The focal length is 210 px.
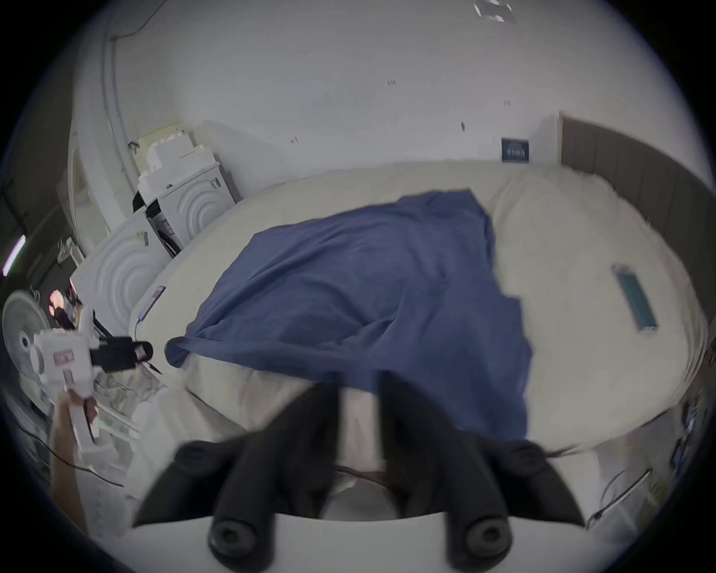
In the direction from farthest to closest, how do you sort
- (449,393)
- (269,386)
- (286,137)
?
(286,137)
(269,386)
(449,393)

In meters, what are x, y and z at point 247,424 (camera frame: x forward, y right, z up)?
(0.249, -0.167, -0.209)

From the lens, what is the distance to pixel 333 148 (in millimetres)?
1075

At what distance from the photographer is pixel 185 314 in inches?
16.65

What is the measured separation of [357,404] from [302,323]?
0.140 m

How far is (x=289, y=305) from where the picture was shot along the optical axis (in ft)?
1.098

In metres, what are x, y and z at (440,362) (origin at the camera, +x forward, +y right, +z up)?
(0.214, 0.092, -0.084)

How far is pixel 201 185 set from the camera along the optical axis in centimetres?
103.5

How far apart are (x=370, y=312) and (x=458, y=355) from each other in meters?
0.128

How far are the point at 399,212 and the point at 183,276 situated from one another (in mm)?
747

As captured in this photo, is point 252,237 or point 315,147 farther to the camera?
point 315,147

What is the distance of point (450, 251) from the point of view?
34.0cm

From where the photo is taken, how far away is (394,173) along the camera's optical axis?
796 mm

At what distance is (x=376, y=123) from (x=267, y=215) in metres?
0.783

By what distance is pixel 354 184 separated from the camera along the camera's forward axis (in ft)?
2.511

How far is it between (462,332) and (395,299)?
10.5cm

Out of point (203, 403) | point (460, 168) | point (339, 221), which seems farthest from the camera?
point (460, 168)

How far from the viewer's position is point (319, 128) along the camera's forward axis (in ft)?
3.286

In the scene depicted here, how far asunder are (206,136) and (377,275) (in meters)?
1.812

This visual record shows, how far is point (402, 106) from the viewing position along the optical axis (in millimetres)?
832

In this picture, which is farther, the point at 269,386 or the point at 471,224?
the point at 471,224

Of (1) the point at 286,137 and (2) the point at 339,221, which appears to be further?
(1) the point at 286,137

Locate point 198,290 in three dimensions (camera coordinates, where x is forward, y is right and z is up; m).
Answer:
(0.487, -0.449, -0.009)
